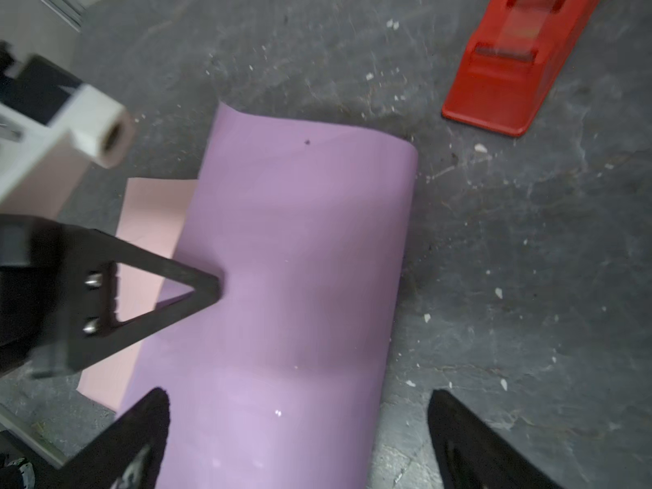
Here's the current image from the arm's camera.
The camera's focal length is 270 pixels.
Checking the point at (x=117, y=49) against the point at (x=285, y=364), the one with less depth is the point at (x=285, y=364).
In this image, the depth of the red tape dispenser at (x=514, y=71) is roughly 177 mm.
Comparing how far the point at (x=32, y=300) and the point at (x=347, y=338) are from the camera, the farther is the point at (x=347, y=338).
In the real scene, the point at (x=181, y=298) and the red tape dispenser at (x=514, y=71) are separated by 237 mm, point to point.
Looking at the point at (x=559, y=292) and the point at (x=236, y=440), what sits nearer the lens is the point at (x=236, y=440).
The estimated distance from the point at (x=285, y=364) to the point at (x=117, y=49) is 592 mm.
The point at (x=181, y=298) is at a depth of 155 mm.
